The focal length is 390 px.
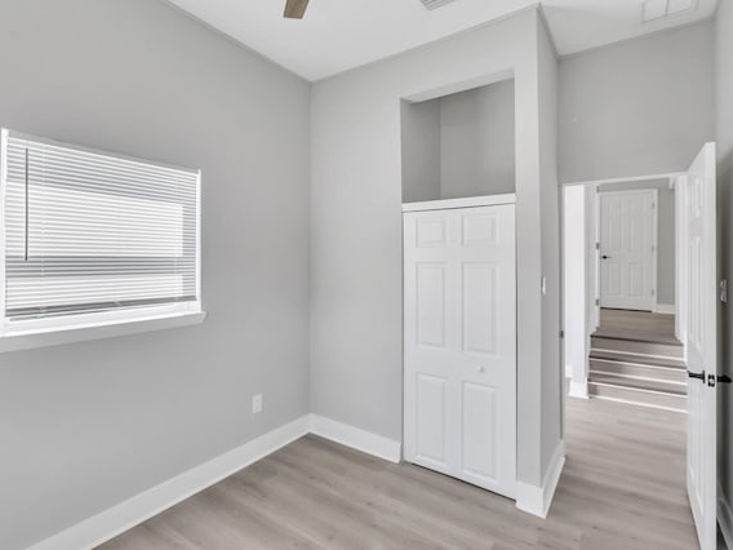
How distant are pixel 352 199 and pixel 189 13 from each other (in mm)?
1557

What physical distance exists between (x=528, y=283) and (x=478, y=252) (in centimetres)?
37

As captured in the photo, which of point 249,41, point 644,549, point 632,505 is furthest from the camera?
point 249,41

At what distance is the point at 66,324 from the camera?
1.97 metres

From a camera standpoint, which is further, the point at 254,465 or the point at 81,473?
the point at 254,465

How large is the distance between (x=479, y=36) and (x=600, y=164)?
119 cm

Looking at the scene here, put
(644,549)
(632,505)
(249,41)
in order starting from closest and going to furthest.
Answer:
1. (644,549)
2. (632,505)
3. (249,41)

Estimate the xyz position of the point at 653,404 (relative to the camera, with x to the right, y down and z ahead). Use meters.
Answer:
(2.83, 1.28, 3.70)

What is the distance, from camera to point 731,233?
1.96 metres

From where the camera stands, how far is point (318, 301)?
10.9 ft

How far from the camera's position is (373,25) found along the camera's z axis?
97.7 inches

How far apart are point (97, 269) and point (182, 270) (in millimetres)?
459

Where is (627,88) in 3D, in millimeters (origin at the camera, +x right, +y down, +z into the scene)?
(1753, -1249, 2529)

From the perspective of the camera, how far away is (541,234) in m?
2.28

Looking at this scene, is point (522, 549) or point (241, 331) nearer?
point (522, 549)

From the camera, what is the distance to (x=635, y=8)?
2207 mm

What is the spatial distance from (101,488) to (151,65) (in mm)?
2337

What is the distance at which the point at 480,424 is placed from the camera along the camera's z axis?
249cm

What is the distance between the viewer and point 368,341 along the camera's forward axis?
3.05m

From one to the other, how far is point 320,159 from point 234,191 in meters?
0.86

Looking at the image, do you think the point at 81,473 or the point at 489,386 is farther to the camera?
the point at 489,386

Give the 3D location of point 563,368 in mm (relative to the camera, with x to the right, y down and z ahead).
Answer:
(1463, 694, 2817)

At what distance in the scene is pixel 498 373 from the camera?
2.42 metres
